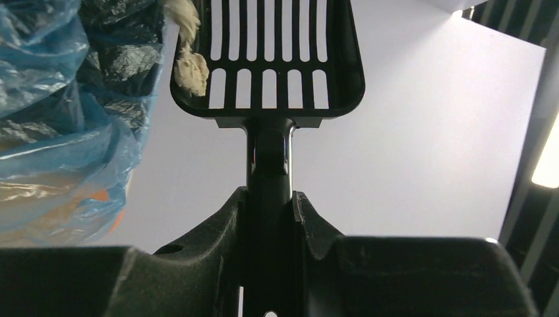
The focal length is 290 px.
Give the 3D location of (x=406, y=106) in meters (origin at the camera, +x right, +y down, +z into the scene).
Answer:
(0.289, -0.119, 0.676)

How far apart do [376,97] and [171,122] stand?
1.455ft

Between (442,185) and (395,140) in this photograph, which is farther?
(442,185)

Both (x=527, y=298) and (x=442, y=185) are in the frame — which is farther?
(x=442, y=185)

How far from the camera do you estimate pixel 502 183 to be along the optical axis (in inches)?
31.98

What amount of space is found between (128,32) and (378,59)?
546mm

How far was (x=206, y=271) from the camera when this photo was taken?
66 mm

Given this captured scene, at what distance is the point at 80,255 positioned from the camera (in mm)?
34

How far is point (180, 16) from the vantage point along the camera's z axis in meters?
0.15

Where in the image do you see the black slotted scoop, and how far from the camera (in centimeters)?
(267, 53), 17.7 centimeters

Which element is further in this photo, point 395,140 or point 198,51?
point 395,140

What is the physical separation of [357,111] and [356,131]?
0.141 feet

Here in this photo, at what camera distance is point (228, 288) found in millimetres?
89

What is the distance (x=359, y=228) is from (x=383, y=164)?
166mm

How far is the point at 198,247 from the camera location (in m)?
0.07

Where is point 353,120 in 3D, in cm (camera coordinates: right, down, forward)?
(15.4, -8.2, 64.6)

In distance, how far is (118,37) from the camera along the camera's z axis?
21.6cm

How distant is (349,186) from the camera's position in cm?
66.8
